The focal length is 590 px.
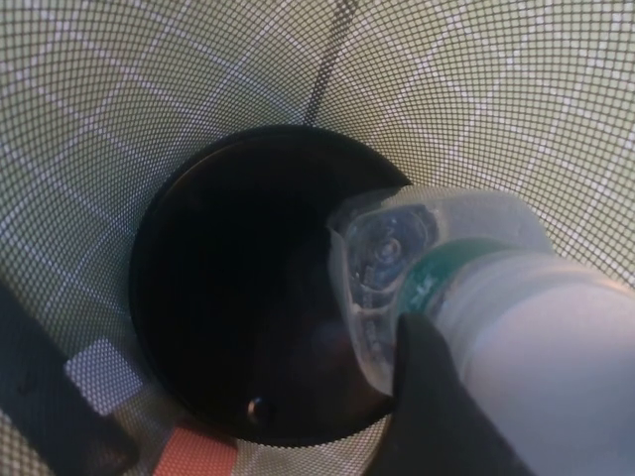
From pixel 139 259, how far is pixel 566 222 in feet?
0.904

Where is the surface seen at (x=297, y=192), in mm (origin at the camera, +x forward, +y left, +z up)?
(331, 7, 29)

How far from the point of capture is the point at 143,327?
13.19 inches

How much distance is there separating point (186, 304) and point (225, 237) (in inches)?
1.74

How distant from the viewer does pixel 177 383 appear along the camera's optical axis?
1.119 ft

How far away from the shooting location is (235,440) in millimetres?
352

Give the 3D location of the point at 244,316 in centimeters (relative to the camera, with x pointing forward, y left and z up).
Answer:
(33.7, 3.7, -4.1)

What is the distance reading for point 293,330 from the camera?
342mm

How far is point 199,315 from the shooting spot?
335 millimetres

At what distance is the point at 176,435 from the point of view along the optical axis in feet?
1.078

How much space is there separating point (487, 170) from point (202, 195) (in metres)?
0.192

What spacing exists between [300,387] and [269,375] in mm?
20

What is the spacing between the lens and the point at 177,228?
0.326 meters

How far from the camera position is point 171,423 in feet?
1.120

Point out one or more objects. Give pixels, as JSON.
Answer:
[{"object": "bottle", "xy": [438, 269]}]
